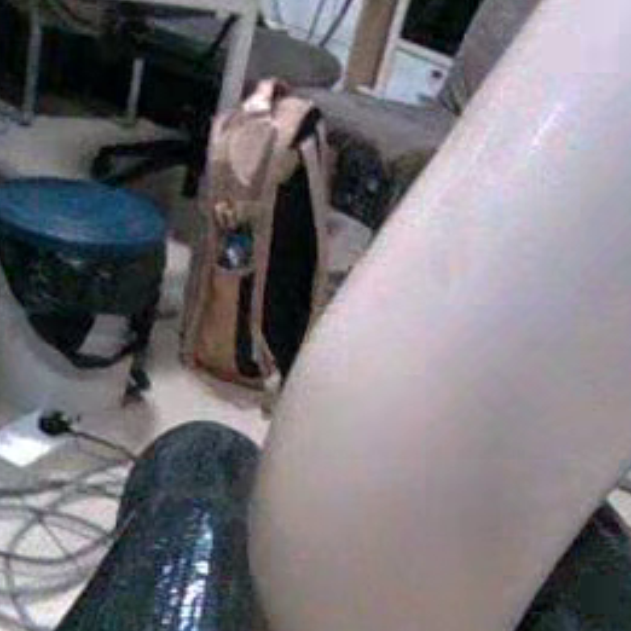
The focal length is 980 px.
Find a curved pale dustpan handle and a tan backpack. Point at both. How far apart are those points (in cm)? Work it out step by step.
Curved pale dustpan handle: at (489, 334), depth ≈ 5.9 cm
Tan backpack: at (257, 288), depth ≈ 141.0 cm
Difference in the image plane ≈ 17.4 cm
Depth difference = 141.0 - 5.9 = 135.1 cm
Distance = √(difference in the image plane² + depth difference²) = √(17.4² + 135.1²) = 136.2 cm
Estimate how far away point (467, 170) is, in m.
0.06
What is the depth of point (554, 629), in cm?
6.2
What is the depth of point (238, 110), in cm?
138.0
